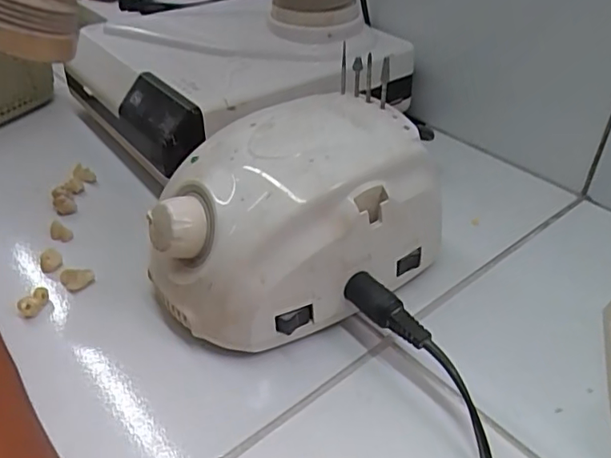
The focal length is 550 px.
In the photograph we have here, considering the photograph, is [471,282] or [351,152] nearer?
[351,152]

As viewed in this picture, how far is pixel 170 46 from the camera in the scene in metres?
0.41

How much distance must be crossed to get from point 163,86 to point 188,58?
47 mm

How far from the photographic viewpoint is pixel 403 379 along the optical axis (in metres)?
0.25

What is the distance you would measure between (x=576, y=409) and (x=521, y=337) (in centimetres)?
4.3

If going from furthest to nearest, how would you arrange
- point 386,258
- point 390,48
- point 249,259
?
point 390,48 > point 386,258 > point 249,259

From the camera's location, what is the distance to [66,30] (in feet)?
1.00

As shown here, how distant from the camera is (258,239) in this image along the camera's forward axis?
0.784 ft

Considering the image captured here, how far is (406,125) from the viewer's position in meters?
0.28

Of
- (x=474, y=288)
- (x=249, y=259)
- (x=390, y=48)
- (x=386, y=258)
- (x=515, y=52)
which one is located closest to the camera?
(x=249, y=259)

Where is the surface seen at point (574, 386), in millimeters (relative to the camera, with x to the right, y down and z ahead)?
(123, 72, 252)

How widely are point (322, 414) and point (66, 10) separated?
0.25 m

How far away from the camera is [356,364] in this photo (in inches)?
10.35

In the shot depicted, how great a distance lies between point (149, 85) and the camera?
0.37 meters

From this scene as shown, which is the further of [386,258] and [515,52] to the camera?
[515,52]

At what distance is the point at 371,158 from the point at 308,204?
0.126 feet

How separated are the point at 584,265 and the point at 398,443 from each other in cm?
16.7

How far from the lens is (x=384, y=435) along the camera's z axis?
0.763 feet

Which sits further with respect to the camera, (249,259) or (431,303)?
(431,303)

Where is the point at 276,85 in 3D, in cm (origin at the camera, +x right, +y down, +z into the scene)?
(-1.9, -9.4, 35.9)

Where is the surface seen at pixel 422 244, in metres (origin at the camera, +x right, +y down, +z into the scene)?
(0.061, 0.008, 0.289)

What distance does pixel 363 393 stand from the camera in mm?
249

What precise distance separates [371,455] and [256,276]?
8.8 cm
